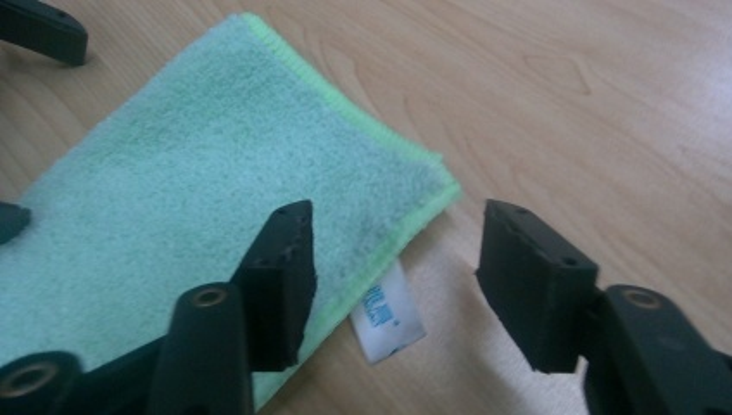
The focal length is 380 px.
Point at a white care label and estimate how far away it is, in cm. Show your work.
Location: (385, 315)
Endpoints: (354, 324), (412, 302)
Apparent size = √((412 − 354)² + (324 − 302)²) = 62 px
Physical size ≈ 2.0 cm
Depth = focal length × physical size ÷ apparent size = 380 × 2.0 ÷ 62 = 12.3 cm
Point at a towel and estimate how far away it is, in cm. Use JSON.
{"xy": [237, 139], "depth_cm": 14.8}
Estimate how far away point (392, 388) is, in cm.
11.5
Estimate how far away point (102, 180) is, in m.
0.146
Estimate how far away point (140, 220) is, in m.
0.138
